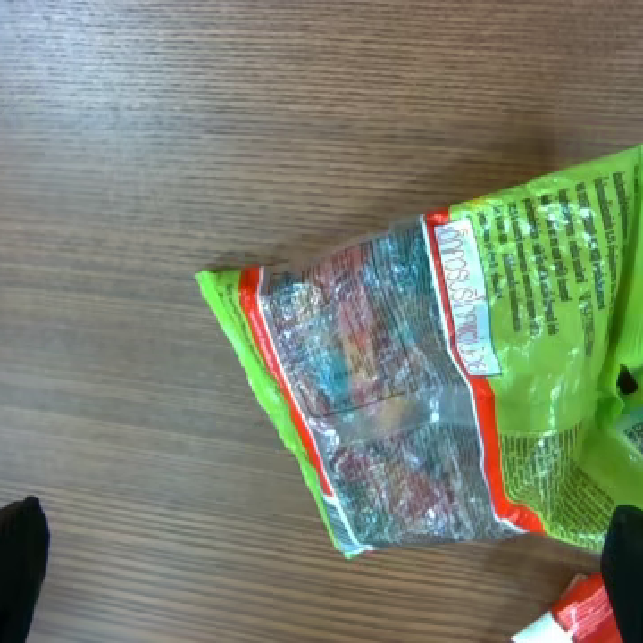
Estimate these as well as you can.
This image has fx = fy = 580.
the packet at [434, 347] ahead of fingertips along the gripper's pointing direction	9.5 cm
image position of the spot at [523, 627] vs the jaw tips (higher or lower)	lower
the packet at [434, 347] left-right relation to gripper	right
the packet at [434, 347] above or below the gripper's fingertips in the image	above
